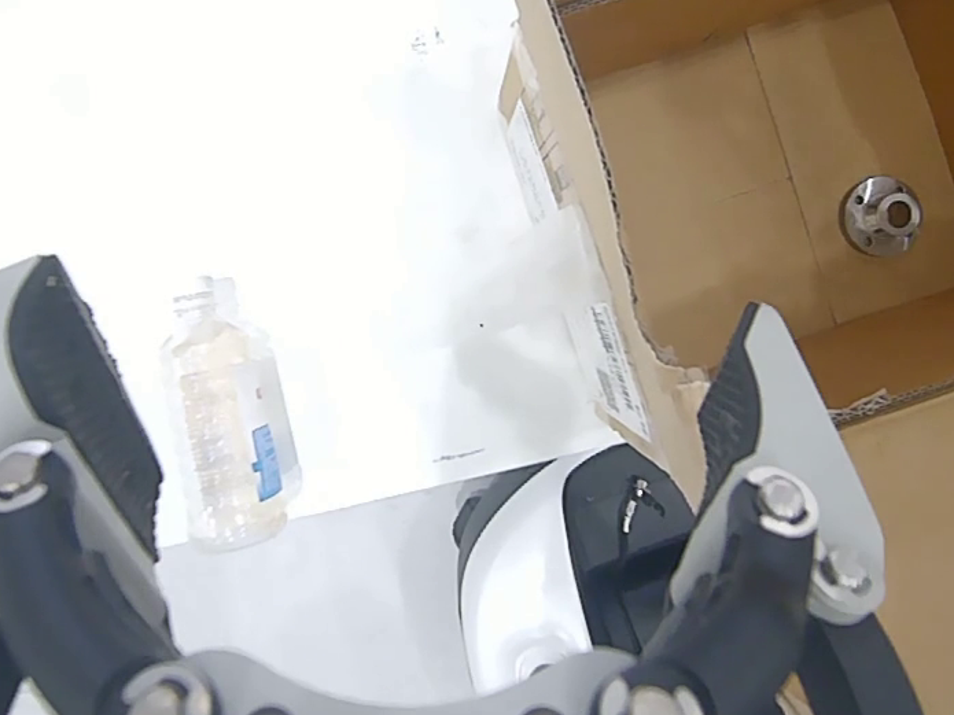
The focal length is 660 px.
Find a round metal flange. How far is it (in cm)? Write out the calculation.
Position in the image: (880, 213)
Opposite edges: (842, 216), (921, 216)
Span in pixels = 921 - 842 = 79 px
Actual span: about 5.2 cm
Depth = focal length * actual span / span in pixels = 660 * 5.2 / 79 = 43.4 cm
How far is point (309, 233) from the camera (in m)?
0.48
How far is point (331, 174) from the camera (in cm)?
47.9
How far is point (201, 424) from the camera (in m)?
0.47
